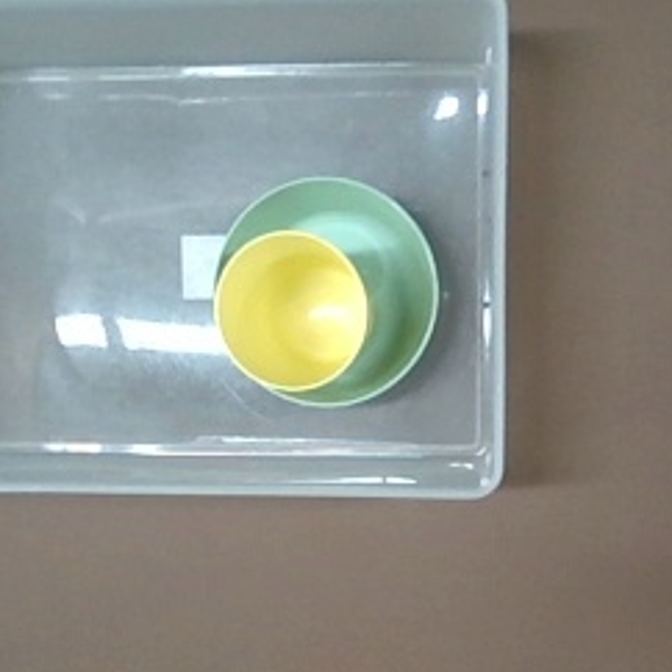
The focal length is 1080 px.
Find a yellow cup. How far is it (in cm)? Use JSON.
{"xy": [290, 301], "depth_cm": 54.3}
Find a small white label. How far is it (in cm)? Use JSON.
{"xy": [198, 245], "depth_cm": 61.0}
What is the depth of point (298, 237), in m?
0.520
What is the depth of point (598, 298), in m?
0.603
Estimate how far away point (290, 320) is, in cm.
54.5
